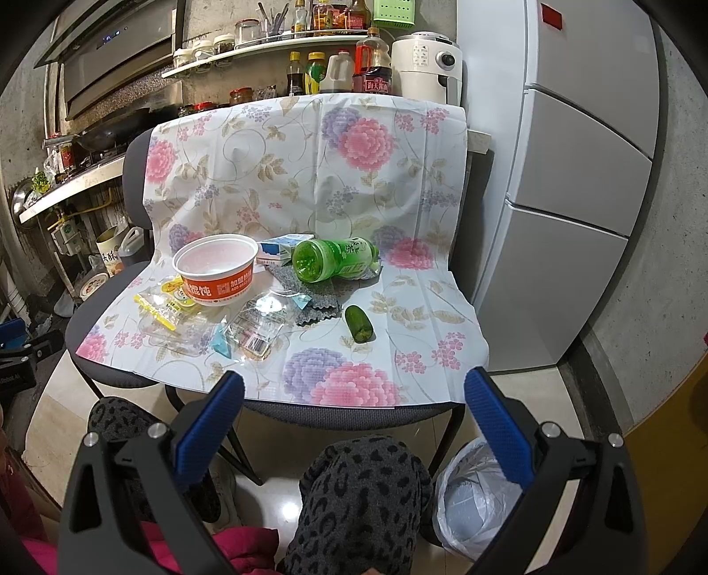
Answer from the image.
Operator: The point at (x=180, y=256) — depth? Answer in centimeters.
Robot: I'd estimate 38.4 centimeters.
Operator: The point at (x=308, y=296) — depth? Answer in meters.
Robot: It's 0.419 meters away.
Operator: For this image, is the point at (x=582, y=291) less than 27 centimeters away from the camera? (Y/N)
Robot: N.
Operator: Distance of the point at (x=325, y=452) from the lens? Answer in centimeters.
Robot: The depth is 29.4 centimeters.
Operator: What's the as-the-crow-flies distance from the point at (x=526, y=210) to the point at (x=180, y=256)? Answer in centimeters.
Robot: ~67.4 centimeters
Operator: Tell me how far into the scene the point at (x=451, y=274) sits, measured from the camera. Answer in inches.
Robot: Roughly 22.0 inches from the viewpoint.
